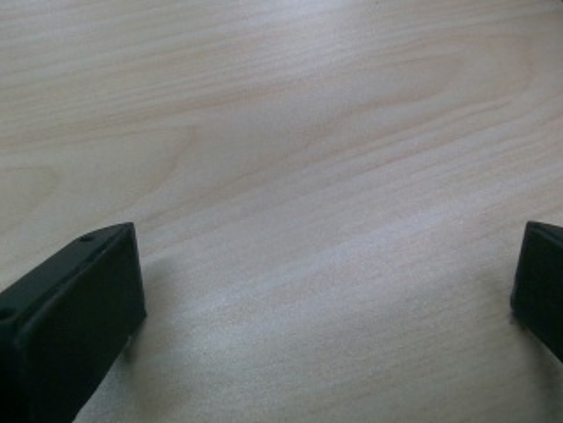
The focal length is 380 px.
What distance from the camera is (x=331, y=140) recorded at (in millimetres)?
122

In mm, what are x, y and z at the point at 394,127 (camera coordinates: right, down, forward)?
(37, -27, 124)

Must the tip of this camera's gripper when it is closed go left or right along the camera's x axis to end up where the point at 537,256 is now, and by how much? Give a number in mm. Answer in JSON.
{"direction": "right", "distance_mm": 43}

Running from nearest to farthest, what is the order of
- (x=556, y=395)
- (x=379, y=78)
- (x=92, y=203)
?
1. (x=556, y=395)
2. (x=92, y=203)
3. (x=379, y=78)

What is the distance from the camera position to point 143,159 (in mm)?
117

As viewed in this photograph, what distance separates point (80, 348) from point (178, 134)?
0.07 meters

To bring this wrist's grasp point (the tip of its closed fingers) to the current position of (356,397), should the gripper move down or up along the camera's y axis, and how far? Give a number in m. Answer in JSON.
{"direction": "down", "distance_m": 0.038}

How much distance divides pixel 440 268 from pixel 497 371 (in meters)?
0.03

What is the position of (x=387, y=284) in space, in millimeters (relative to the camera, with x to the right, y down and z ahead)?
(29, 20, 102)

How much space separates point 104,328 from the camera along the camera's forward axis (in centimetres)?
6.9

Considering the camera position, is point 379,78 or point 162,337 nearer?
point 162,337

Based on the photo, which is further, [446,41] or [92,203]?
[446,41]

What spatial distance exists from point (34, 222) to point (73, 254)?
0.176 ft

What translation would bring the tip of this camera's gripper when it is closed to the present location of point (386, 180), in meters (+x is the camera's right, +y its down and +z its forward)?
(0.020, -0.016, 0.003)

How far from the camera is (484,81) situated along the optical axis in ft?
0.43

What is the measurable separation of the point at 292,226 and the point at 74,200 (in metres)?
0.07

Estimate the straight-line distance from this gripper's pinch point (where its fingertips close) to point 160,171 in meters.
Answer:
0.05

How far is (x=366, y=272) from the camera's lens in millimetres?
103

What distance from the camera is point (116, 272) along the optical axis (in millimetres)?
74

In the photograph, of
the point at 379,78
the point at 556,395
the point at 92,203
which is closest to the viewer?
the point at 556,395

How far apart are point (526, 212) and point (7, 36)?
18.5cm

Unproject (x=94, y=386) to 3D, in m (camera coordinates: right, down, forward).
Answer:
(-0.033, 0.031, 0.067)

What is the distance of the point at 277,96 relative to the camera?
5.10 inches

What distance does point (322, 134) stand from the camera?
123 millimetres

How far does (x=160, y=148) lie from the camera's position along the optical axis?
0.12 meters
